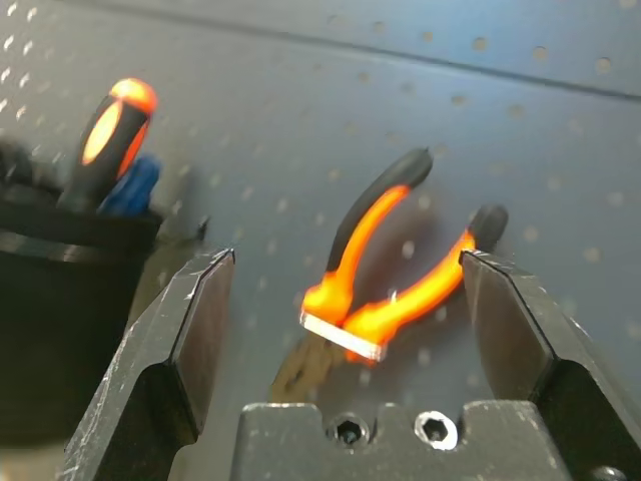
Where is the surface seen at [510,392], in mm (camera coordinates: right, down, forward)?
(45, 36, 92)

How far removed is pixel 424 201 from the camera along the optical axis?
0.638 feet

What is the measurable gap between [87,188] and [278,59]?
0.122 meters

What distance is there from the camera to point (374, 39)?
0.199 m

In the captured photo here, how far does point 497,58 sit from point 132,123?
17.8cm

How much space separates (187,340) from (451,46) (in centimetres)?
17.5

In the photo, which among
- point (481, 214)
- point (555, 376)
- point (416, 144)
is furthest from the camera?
point (416, 144)

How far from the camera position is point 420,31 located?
0.623 feet

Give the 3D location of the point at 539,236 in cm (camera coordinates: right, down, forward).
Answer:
(9.9, 0.0, 17.5)

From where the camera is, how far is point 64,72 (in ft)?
0.955

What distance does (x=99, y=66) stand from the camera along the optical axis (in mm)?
276

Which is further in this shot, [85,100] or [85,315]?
[85,100]

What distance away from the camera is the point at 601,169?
0.165 m

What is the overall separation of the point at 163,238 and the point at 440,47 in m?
0.199

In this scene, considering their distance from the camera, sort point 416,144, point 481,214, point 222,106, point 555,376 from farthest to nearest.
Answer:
point 222,106 > point 416,144 > point 481,214 > point 555,376

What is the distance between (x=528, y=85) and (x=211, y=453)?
0.918 feet

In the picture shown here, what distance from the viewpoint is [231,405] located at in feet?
0.822

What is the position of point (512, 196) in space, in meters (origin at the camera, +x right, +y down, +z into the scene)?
(0.089, -0.018, 0.179)

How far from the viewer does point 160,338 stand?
0.082 m

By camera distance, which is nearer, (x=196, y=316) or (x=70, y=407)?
(x=196, y=316)

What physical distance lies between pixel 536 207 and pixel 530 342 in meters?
0.111

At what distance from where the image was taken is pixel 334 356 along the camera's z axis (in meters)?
0.189

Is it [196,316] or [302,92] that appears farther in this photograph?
[302,92]
